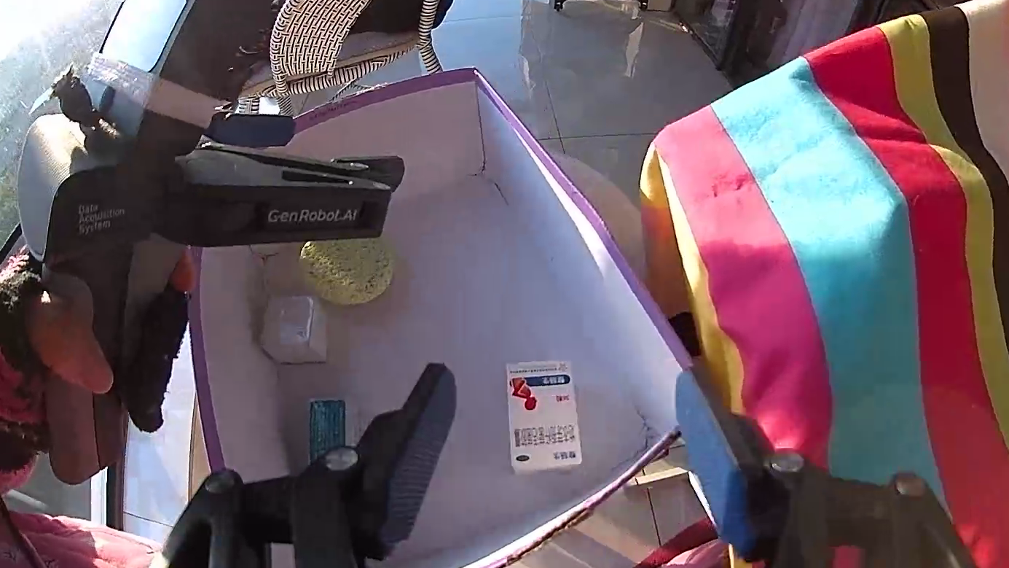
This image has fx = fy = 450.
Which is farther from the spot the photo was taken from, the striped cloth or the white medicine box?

The white medicine box.

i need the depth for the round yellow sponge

Roughly 12.9 inches.

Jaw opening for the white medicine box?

Roughly 1.7 inches.

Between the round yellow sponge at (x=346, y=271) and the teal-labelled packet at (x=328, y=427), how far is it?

Roughly 5.0 inches.

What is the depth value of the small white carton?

Roughly 11.4 inches.

